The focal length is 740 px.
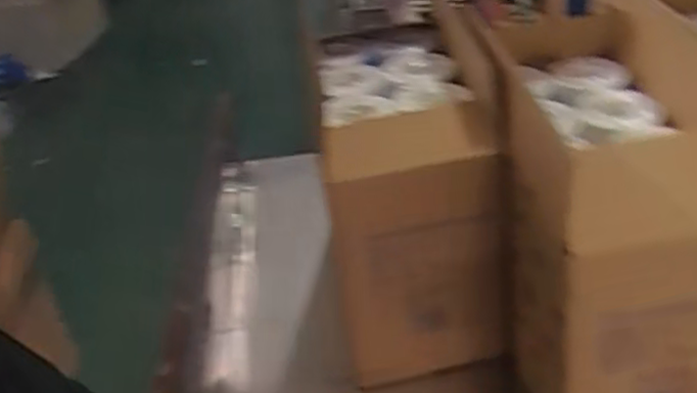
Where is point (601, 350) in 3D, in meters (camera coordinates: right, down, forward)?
(0.255, 0.154, 0.730)

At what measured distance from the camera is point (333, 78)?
1028mm

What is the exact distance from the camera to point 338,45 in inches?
42.36

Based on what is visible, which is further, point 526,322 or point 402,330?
point 402,330

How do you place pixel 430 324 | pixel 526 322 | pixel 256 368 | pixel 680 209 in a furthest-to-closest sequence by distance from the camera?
pixel 256 368, pixel 430 324, pixel 526 322, pixel 680 209

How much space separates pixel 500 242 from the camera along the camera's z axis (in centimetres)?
87.0

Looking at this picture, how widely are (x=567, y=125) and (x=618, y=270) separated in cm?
23.4

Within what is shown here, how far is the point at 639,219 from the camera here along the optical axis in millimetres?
688

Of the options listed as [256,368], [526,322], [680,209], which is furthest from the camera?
[256,368]

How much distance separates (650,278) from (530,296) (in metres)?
0.221

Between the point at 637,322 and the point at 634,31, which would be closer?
the point at 637,322

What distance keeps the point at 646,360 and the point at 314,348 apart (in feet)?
1.893

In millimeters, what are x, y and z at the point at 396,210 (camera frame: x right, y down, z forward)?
(56, 15, 838)

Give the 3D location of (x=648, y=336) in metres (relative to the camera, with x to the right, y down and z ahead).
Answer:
(0.301, 0.139, 0.723)

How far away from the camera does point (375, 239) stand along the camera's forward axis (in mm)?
862

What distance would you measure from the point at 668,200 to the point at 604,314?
127 millimetres

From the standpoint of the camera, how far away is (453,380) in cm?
106.4

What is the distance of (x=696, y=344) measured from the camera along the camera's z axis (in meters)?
0.736

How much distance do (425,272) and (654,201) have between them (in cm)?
30.2

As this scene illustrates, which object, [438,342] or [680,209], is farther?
[438,342]

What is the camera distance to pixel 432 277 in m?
0.901

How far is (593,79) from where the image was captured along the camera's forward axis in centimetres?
93.1

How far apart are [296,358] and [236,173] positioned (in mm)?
452
